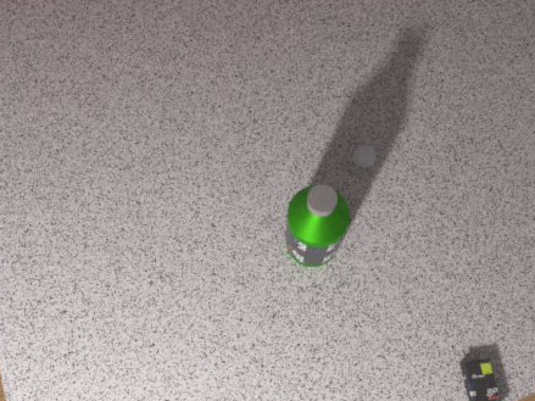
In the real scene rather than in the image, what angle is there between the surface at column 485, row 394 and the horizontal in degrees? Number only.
0
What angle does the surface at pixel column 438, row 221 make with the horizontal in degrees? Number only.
0
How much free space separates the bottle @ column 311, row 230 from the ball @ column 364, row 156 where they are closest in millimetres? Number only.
86
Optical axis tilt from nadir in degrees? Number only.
21
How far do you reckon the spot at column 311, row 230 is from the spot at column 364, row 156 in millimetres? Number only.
178
